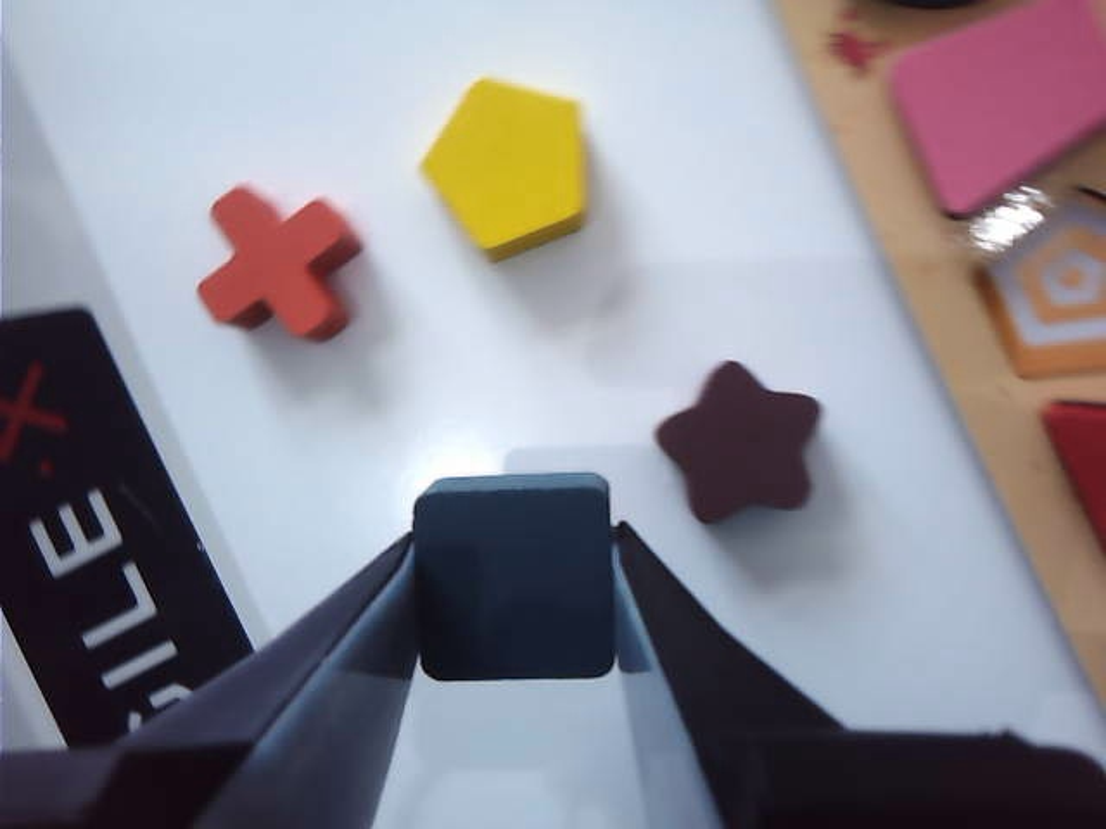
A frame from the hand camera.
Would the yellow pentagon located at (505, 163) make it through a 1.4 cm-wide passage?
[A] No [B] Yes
A
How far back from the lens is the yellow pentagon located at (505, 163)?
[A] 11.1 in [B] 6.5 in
B
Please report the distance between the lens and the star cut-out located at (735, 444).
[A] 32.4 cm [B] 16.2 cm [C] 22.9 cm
B
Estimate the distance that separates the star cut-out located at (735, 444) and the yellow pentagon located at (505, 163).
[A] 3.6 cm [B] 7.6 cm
B
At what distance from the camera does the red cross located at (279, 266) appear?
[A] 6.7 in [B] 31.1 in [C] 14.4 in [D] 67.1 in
A
